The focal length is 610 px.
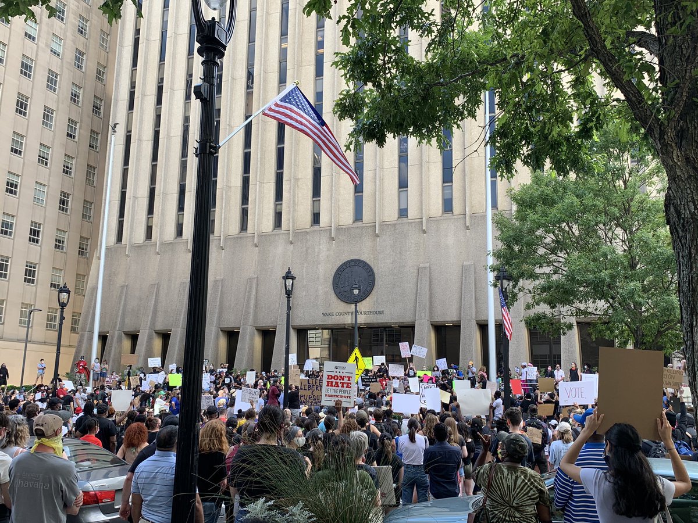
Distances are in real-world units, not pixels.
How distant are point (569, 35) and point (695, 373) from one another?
4119 mm

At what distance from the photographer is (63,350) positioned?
159 ft

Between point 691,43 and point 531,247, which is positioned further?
point 531,247

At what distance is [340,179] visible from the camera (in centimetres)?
3962

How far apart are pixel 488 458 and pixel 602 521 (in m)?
4.05

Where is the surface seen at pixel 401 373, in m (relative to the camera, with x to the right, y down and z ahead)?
(1.98, 4.26, 23.11)

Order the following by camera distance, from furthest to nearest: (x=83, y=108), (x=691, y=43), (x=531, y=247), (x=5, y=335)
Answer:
(x=83, y=108) > (x=5, y=335) > (x=531, y=247) > (x=691, y=43)

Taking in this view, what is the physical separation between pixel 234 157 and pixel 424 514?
3883 cm

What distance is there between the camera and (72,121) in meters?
50.7

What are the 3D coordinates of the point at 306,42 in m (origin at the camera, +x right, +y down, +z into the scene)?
(-2.92, -15.19, 42.16)

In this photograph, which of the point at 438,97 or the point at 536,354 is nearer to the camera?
the point at 438,97

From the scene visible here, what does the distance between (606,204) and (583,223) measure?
3.41 ft

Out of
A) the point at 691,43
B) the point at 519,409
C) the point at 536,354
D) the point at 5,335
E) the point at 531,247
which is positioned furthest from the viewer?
the point at 5,335

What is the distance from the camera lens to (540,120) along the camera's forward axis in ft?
31.2

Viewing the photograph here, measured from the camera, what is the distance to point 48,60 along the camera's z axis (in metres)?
48.8

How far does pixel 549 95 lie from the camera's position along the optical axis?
922 cm

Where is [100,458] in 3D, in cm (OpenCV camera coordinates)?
(-331, 263, 811)

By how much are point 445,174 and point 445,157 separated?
1.09 metres

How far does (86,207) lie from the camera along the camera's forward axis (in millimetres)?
51625

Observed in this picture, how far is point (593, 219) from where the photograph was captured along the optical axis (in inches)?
839

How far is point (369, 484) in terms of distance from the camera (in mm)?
4297

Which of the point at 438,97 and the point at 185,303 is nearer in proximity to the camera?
the point at 438,97

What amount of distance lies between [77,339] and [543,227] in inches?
1440
